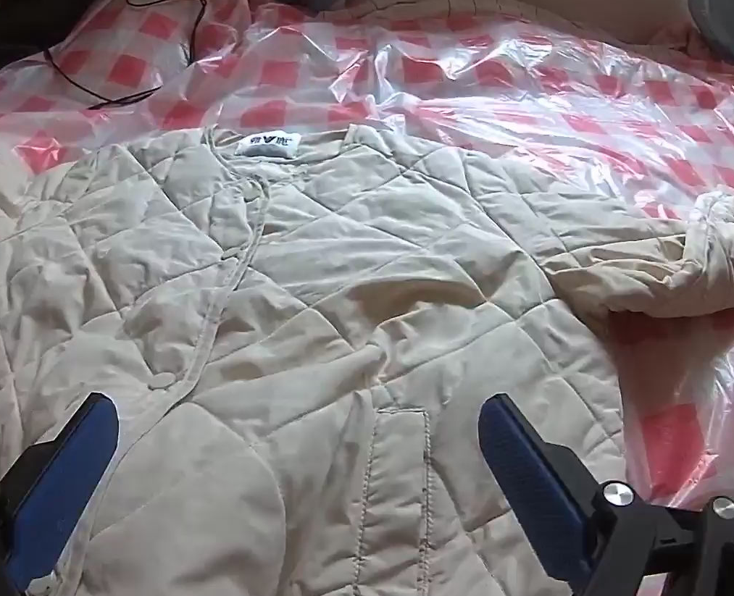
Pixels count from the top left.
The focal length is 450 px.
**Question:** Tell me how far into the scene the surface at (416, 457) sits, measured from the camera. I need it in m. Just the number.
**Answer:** 0.225

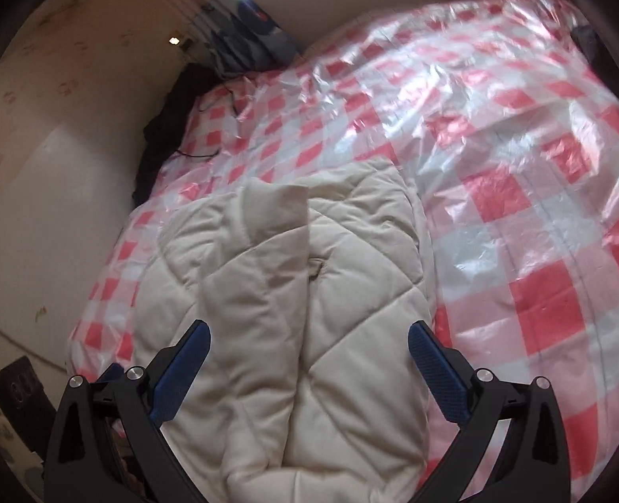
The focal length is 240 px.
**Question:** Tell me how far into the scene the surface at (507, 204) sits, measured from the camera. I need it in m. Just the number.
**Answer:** 0.166

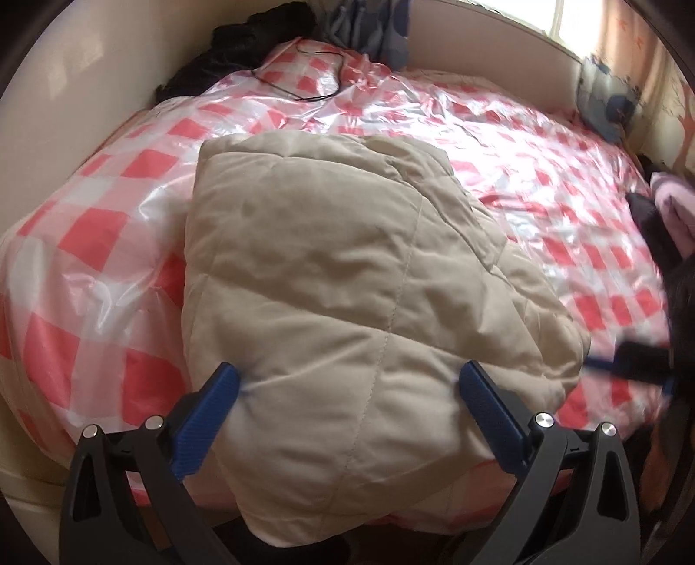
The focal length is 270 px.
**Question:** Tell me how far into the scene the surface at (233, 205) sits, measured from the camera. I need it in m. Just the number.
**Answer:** 0.132

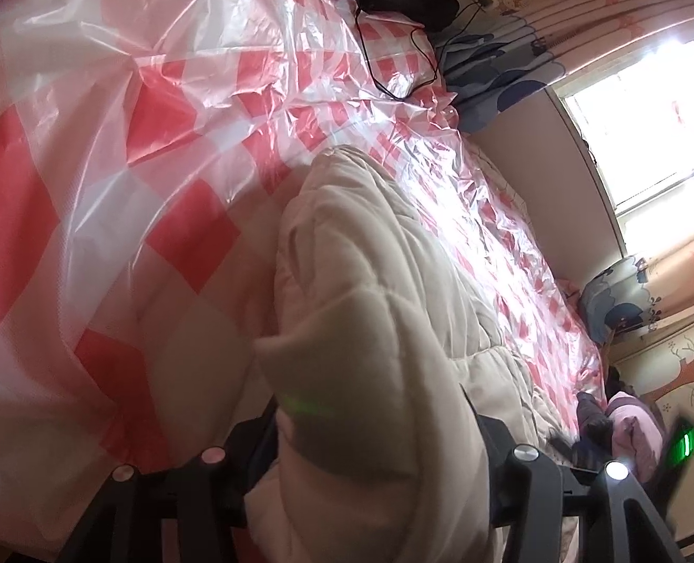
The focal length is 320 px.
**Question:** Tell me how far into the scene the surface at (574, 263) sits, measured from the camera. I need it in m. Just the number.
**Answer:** 1.287

